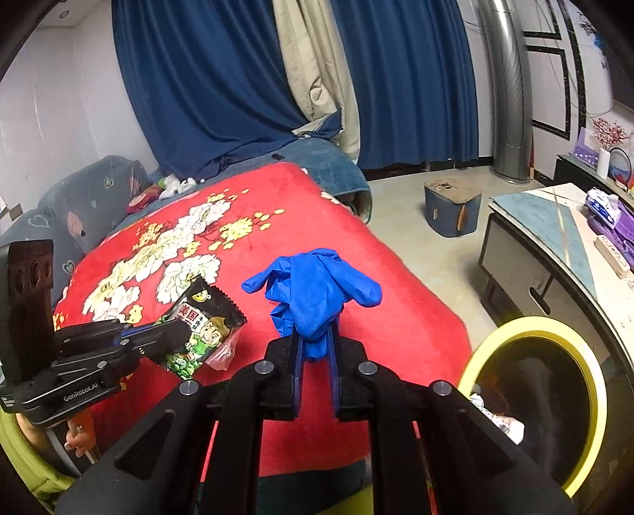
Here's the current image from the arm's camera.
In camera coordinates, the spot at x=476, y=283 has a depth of 90.2 centimeters.
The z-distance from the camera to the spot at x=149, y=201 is 128.5 centimeters.
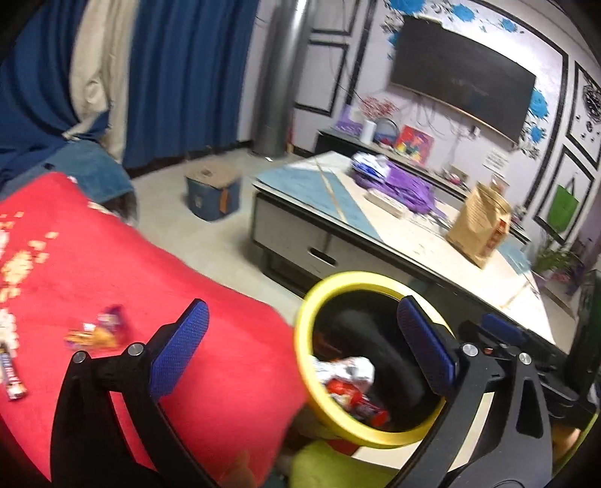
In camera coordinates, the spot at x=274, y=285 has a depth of 98.8 centimeters.
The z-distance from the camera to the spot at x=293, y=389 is 17.1 centimeters.
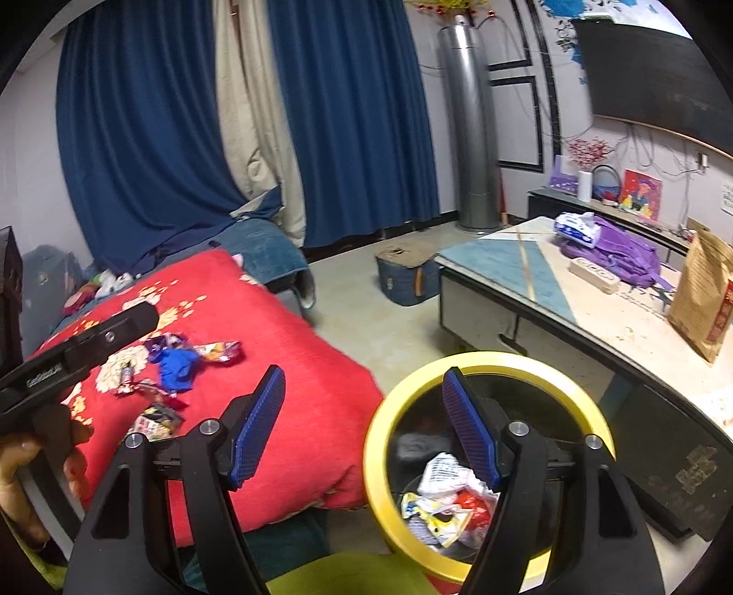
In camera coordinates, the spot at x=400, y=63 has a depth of 152.1 centimeters.
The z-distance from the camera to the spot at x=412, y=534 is 16.1 centimeters.
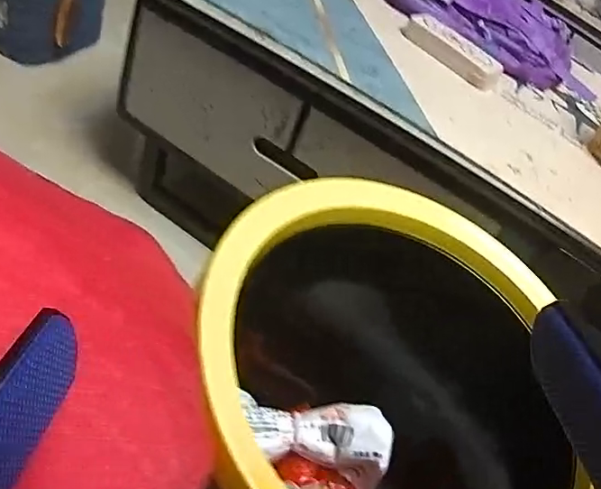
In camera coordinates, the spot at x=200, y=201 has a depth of 92.4 centimeters.
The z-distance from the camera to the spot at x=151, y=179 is 95.5 centimeters.
